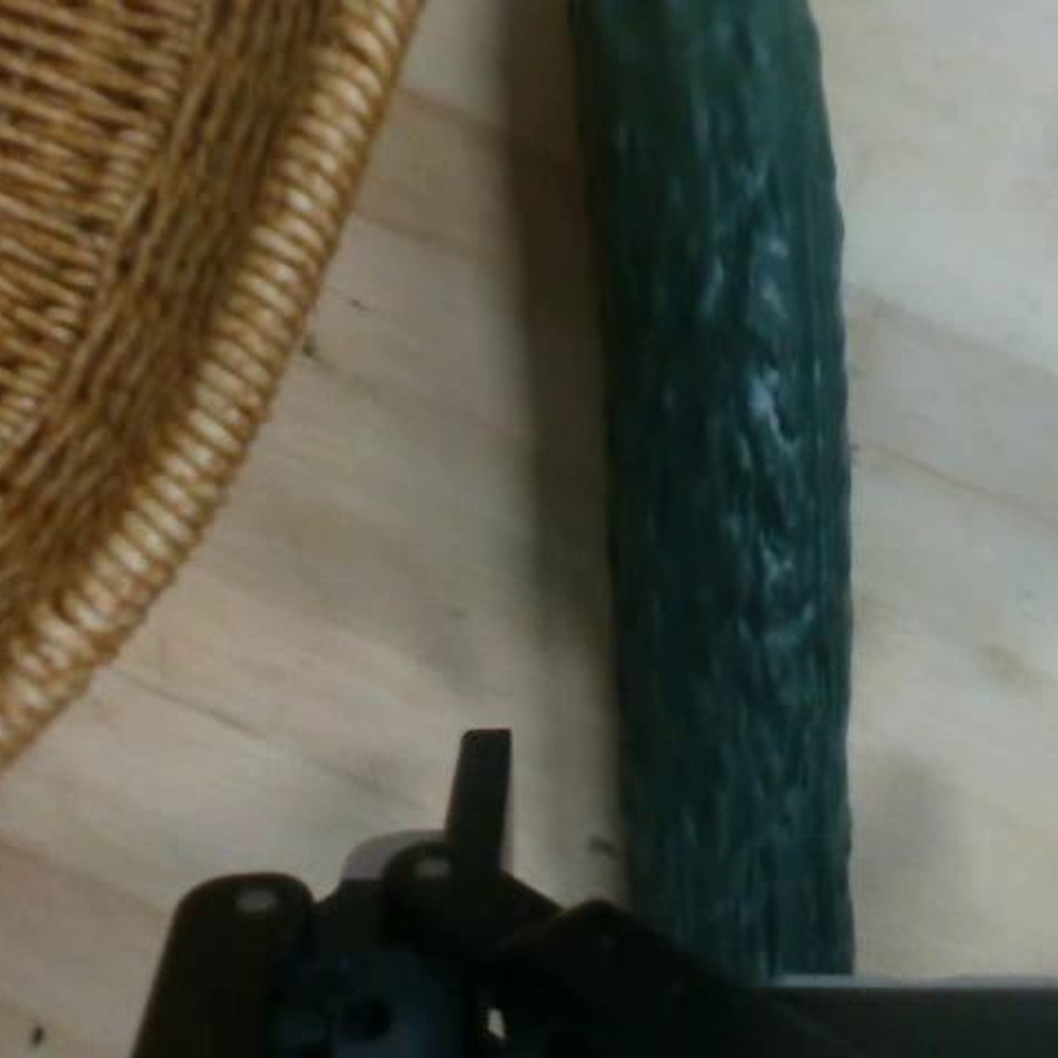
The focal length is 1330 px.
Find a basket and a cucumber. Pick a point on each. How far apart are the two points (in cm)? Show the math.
Basket: pixel (115, 181), depth ≈ 22.2 cm
Cucumber: pixel (704, 126), depth ≈ 19.6 cm
Offset across the image ≈ 9.5 cm
Depth offset = 22.2 − 19.6 = 2.6 cm
Distance = √(offset across the image² + depth offset²) = √(9.5² + 2.6²) = 9.8 cm
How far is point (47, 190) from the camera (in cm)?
22.3
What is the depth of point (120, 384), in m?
0.22
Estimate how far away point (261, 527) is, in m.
0.23
